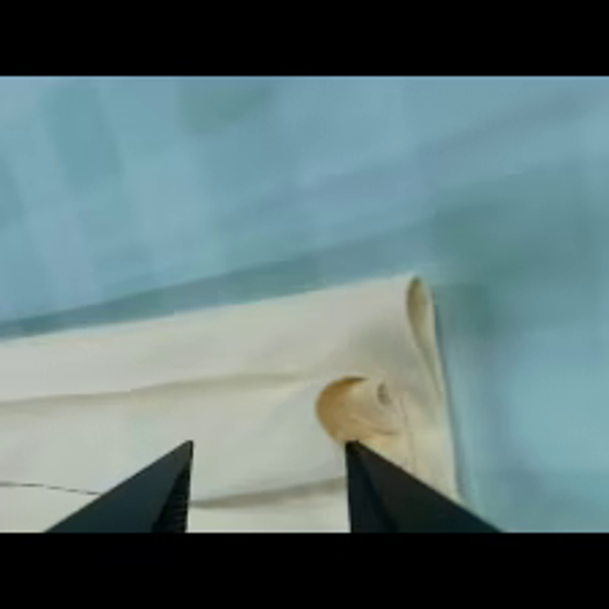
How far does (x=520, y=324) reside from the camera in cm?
17.4

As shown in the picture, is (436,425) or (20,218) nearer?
(436,425)

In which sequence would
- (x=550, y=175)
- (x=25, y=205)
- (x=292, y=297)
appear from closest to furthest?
(x=550, y=175) < (x=292, y=297) < (x=25, y=205)

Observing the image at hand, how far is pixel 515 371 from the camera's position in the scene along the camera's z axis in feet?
0.585

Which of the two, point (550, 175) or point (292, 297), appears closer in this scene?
point (550, 175)

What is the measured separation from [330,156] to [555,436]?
10.6cm

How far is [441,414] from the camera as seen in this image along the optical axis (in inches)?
7.73

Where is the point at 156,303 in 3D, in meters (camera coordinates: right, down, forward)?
(-0.047, -0.015, 0.270)

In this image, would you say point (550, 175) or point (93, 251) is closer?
point (550, 175)

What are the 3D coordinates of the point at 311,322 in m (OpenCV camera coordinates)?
(0.016, -0.006, 0.217)

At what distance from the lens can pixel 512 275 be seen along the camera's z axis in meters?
0.171

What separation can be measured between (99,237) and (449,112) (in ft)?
0.541

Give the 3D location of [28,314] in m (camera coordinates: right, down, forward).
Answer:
(-0.129, -0.013, 0.341)

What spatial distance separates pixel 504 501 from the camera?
0.192 meters

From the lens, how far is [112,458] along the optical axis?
0.329 m

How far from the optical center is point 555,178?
6.16 inches

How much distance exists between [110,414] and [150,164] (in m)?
0.135

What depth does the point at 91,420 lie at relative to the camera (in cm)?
33.0

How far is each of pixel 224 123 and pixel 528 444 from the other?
0.468ft

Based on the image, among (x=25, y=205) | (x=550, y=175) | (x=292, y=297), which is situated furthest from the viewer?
(x=25, y=205)

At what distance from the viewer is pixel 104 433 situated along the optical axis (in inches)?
12.85

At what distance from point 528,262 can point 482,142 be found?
0.112 ft

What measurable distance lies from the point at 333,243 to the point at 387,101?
47mm
